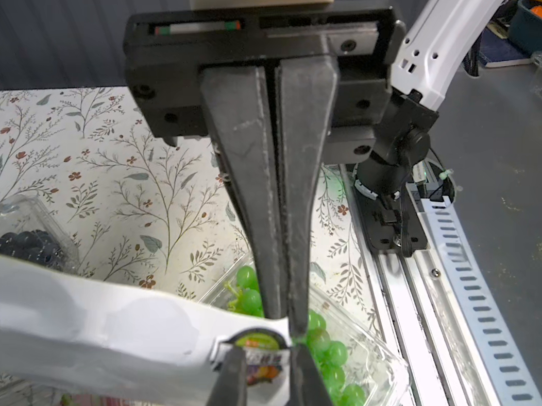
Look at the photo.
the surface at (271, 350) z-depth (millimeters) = 103
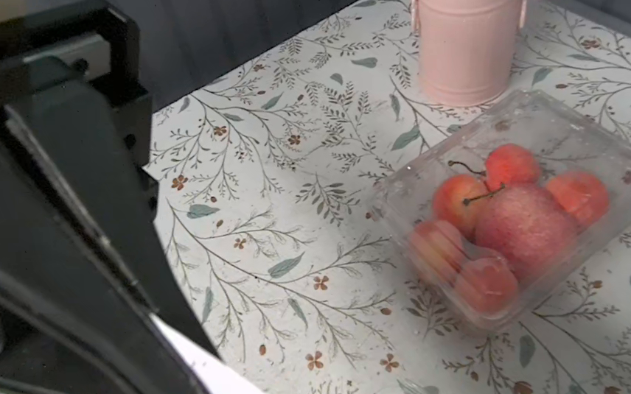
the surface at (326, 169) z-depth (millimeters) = 484
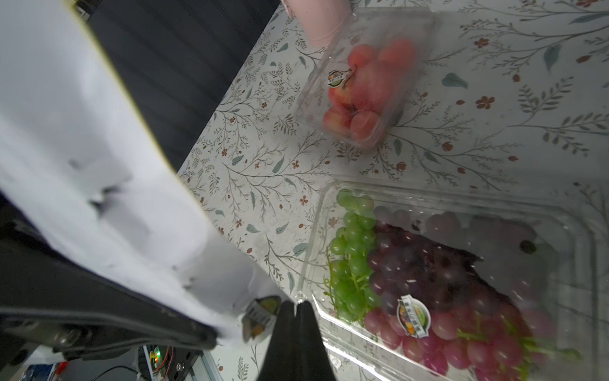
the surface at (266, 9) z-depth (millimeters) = 611
